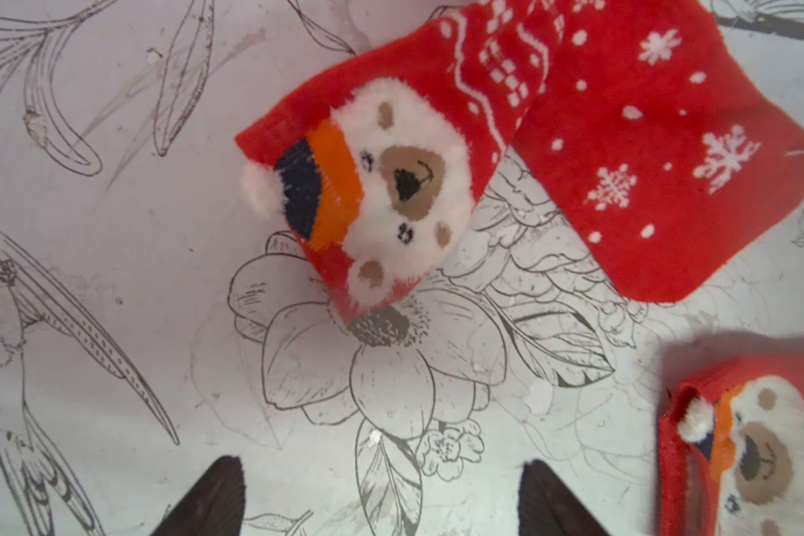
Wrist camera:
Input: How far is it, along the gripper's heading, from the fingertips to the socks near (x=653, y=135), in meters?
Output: Estimated 0.090 m.
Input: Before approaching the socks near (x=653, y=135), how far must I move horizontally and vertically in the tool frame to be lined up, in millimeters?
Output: Move 95 mm right and 47 mm up.
